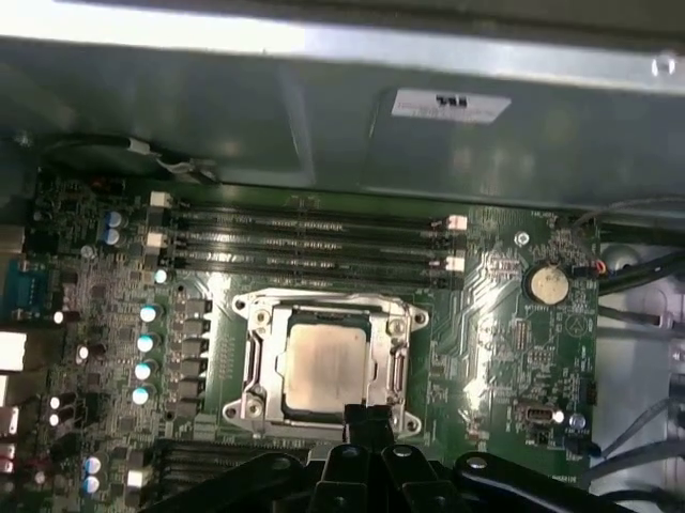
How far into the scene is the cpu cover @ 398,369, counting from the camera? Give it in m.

~0.22 meters

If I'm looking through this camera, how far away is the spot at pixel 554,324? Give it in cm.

~23 centimeters

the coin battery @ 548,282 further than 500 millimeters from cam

nope

